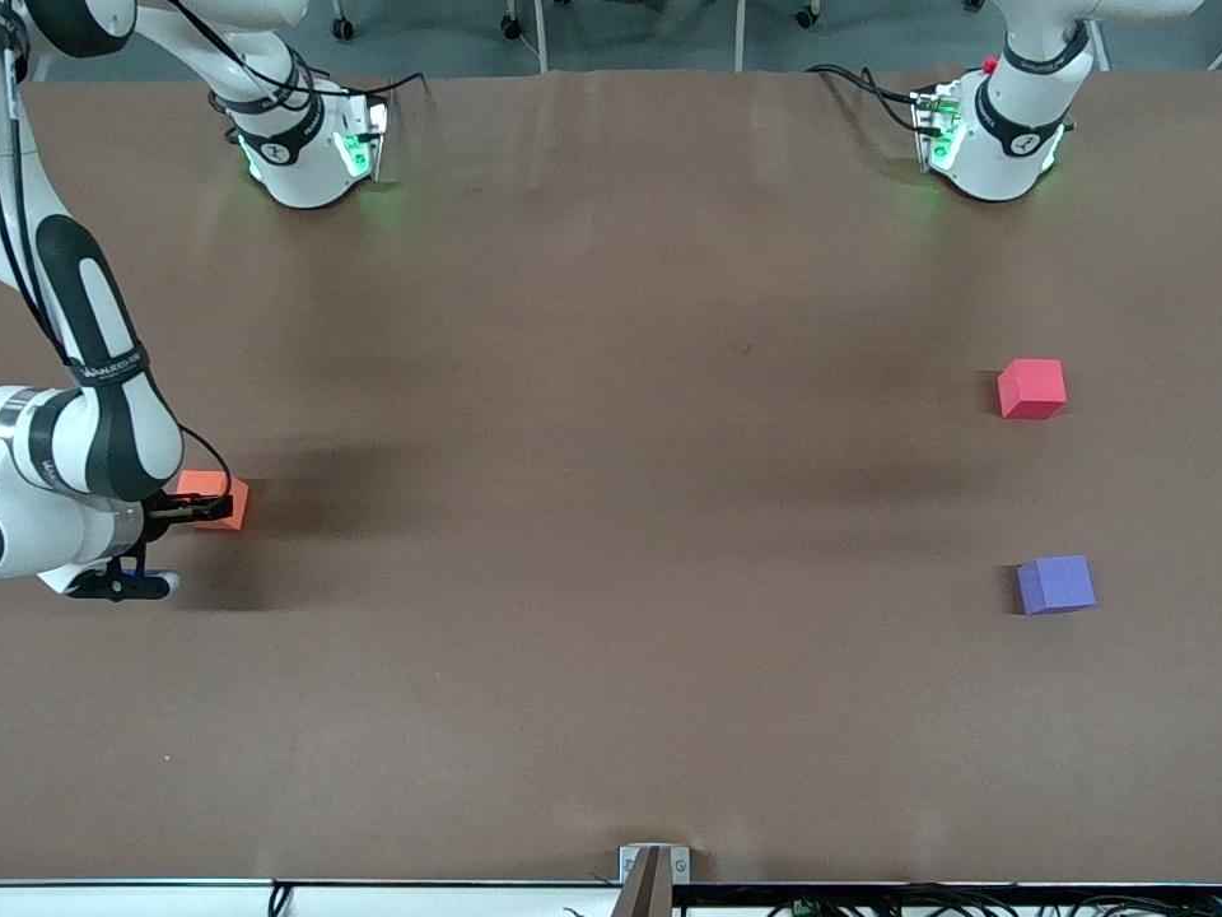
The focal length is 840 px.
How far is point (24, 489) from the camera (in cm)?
75.8
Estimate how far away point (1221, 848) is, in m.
0.956
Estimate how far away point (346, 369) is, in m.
1.196
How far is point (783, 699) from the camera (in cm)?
102.5
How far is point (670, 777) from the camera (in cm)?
99.5
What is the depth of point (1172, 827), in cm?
96.6
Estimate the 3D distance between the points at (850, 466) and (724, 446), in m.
0.171
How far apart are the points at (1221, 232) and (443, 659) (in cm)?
127.8
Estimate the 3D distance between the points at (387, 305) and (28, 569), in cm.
60.1
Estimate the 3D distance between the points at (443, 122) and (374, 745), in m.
0.946
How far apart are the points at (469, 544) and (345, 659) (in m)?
0.206
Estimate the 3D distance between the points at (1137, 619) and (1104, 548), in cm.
9.5
